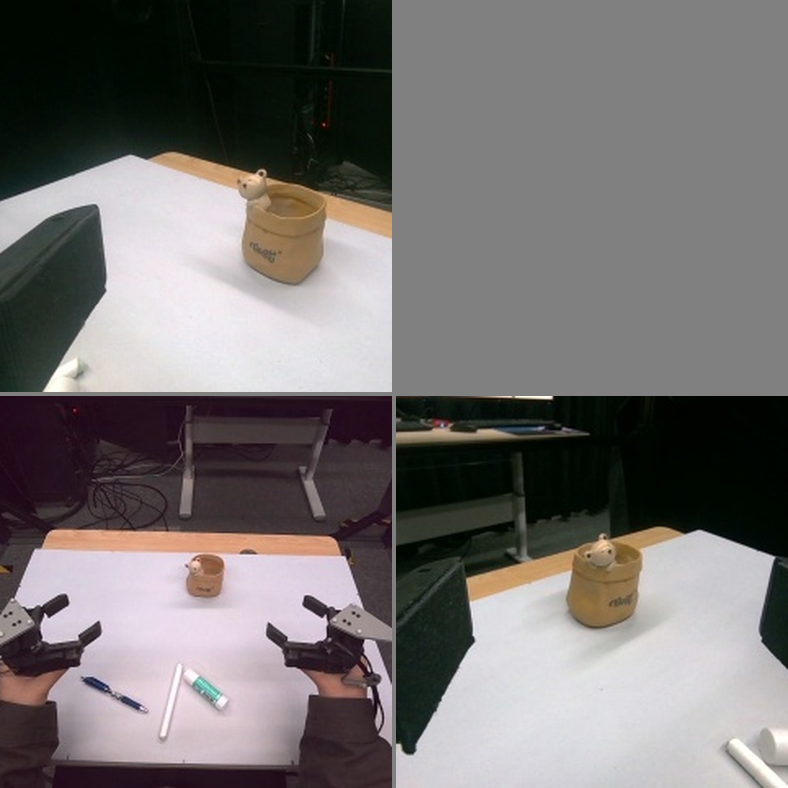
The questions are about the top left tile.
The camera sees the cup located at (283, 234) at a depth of 12.8 inches.
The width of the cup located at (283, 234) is 3.0 inches.
